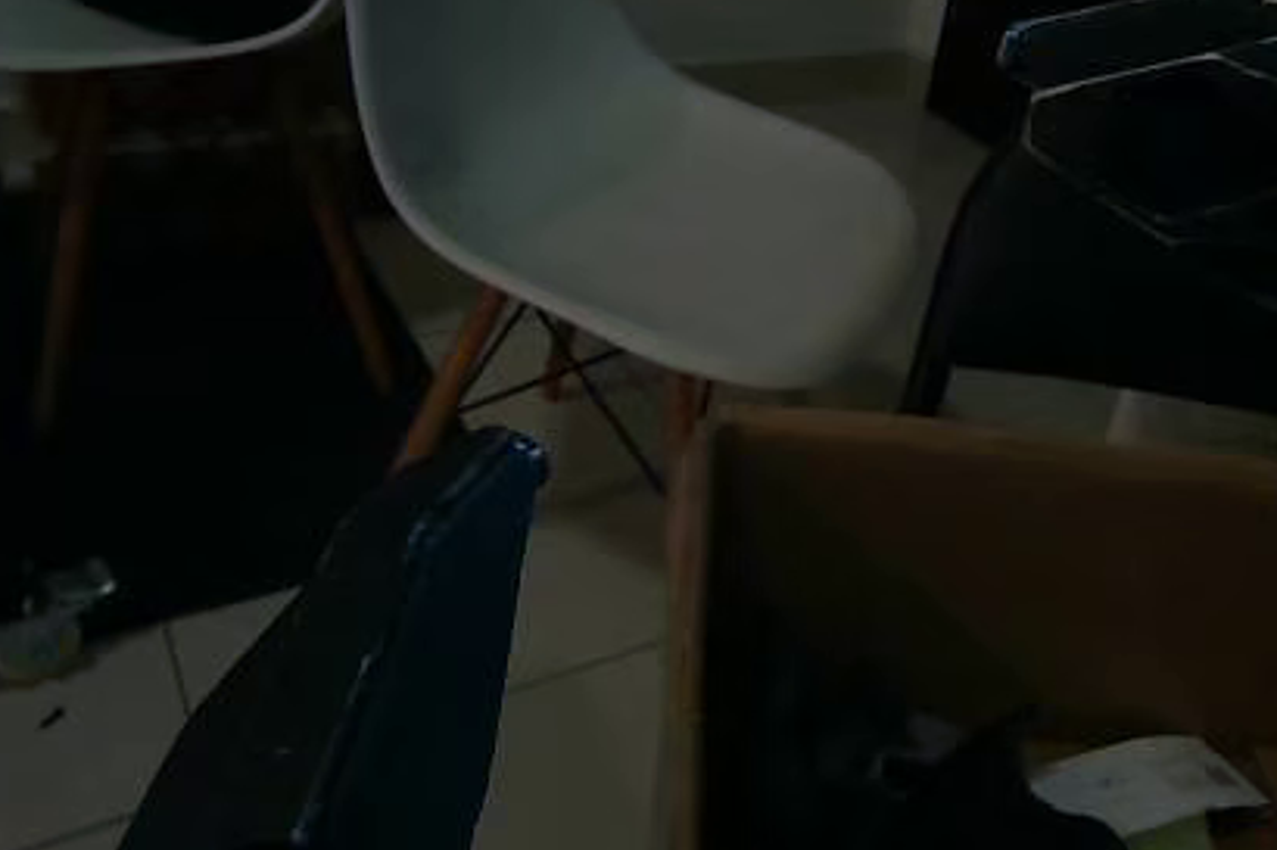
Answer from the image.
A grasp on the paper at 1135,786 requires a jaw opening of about 4.4cm.
